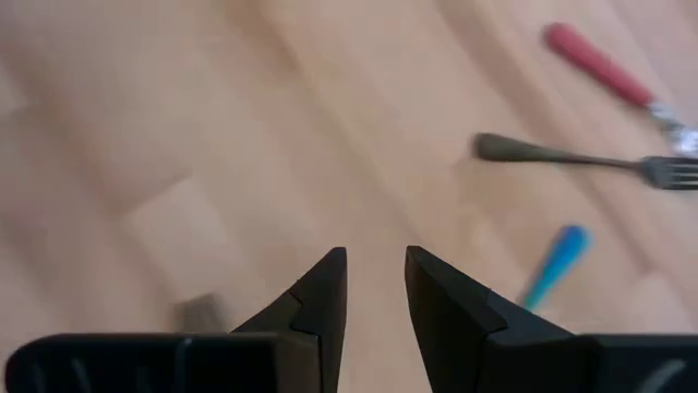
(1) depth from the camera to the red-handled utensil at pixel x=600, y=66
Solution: ~270 mm.
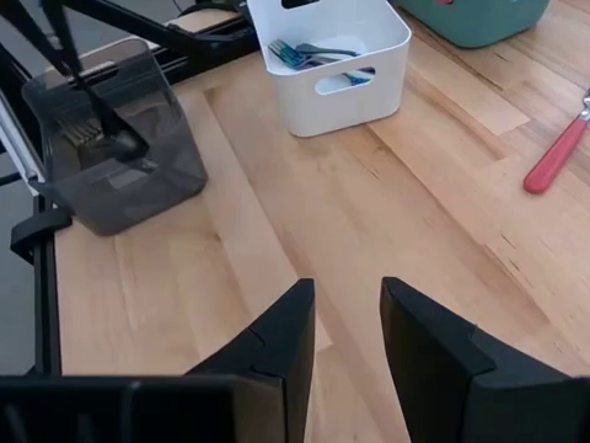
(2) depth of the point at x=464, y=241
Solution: ~313 mm.
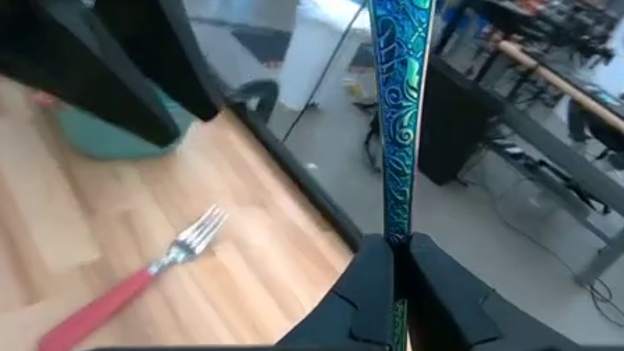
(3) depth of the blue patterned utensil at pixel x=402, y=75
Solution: ~84 mm.
